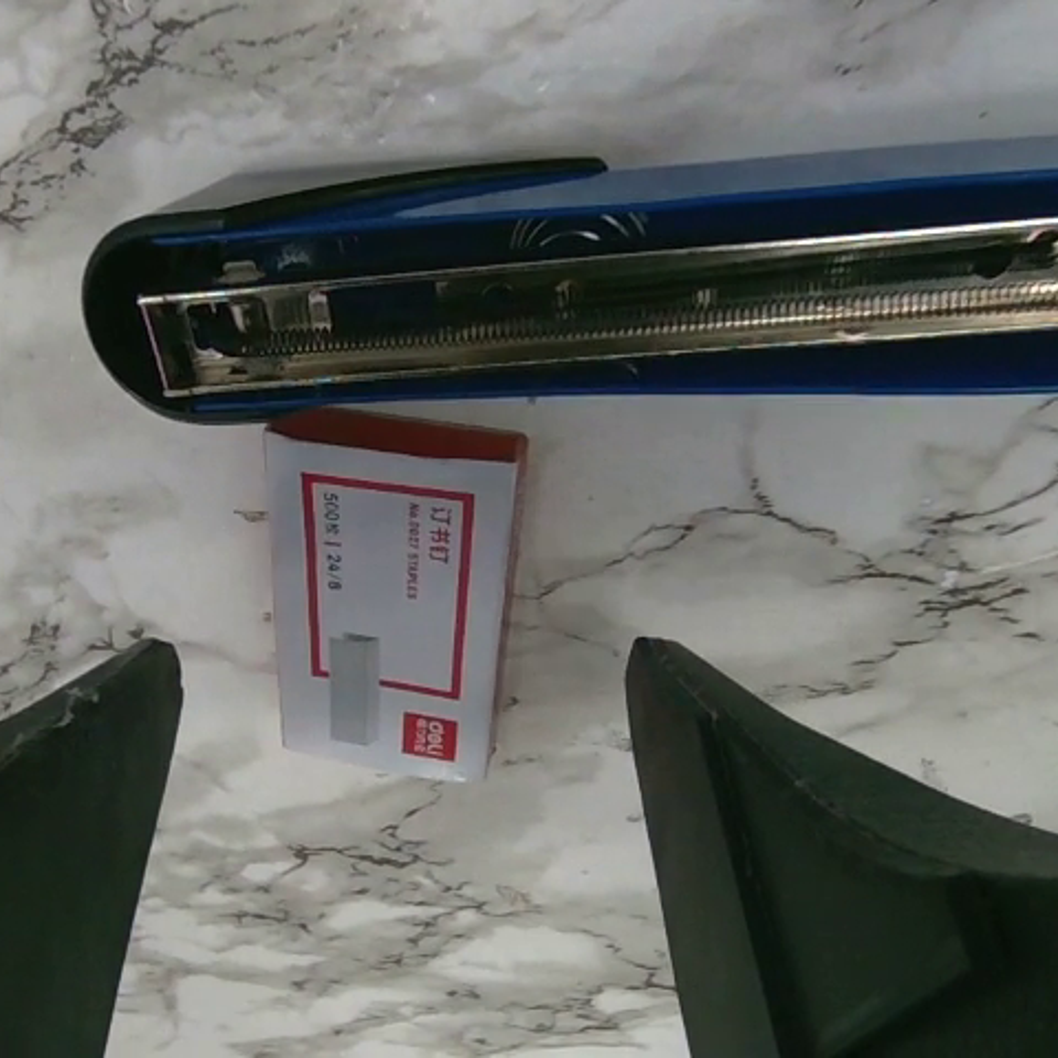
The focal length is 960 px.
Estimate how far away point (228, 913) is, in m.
0.235
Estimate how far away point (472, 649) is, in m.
0.161
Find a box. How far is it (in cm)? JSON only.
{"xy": [389, 486], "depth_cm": 14.7}
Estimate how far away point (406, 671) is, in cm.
16.7
